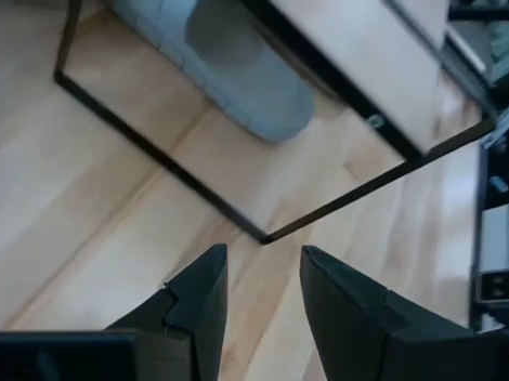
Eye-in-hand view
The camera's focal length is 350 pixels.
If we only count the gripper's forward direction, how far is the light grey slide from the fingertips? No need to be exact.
Around 9in to go.

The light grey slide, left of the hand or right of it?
I'm going with left.

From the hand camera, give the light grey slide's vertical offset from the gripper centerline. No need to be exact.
3in up in the tool frame.

